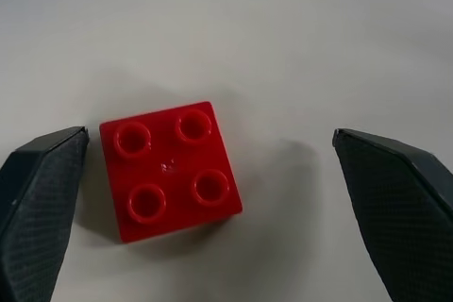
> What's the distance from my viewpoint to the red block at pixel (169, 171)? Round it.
10 centimeters
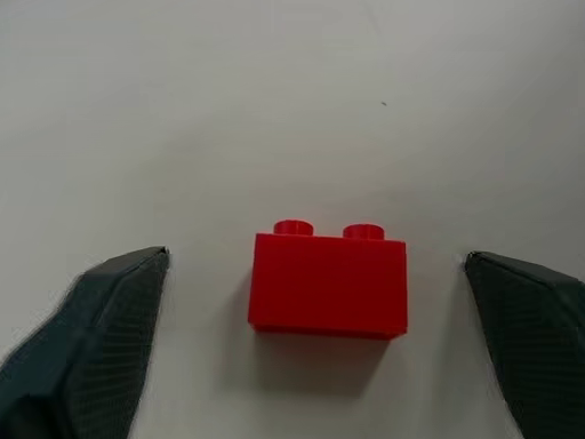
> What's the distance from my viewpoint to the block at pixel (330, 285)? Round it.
8 centimeters
